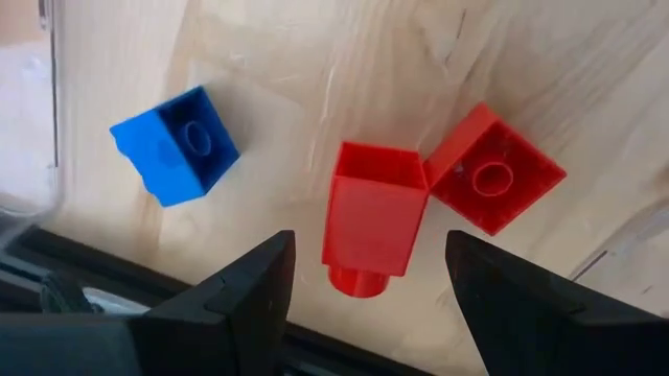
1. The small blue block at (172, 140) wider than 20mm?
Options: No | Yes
Yes
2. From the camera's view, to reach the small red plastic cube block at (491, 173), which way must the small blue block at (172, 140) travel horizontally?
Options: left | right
right
